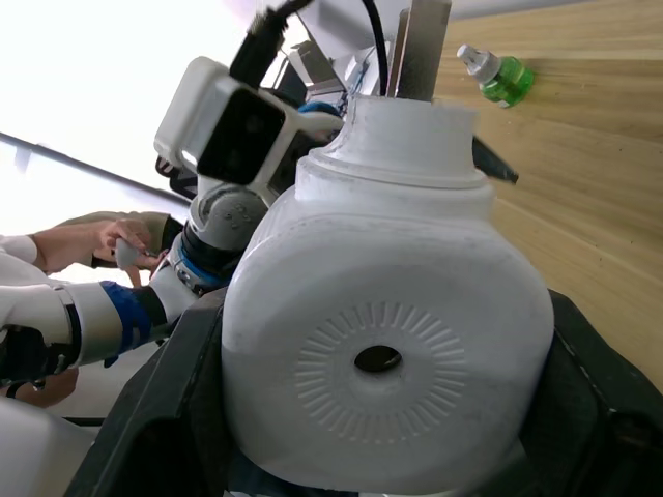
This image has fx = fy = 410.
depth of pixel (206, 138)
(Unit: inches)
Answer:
6.6 in.
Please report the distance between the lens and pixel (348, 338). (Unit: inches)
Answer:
2.7 in.
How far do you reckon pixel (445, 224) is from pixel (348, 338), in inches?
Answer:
1.0 in.
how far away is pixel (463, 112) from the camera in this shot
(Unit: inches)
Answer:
2.6 in.
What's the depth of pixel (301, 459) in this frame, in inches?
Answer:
3.0 in.
